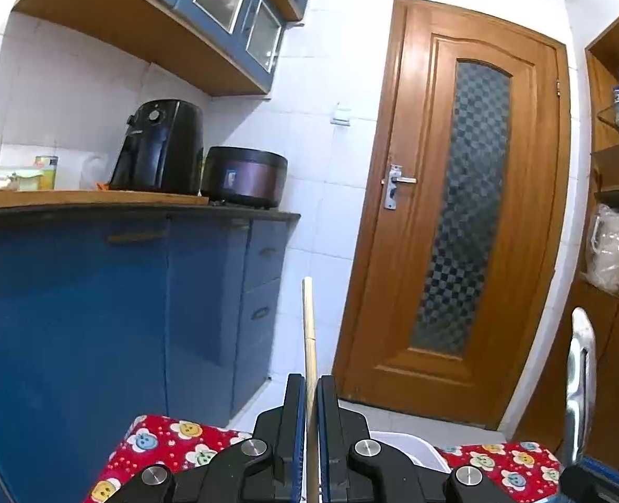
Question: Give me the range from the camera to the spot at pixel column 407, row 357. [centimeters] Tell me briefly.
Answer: 128.1 cm, roughly.

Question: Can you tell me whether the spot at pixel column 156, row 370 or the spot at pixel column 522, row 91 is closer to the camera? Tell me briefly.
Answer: Closer: the spot at pixel column 156, row 370

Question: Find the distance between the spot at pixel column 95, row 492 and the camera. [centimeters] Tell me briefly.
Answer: Roughly 18.2 cm.

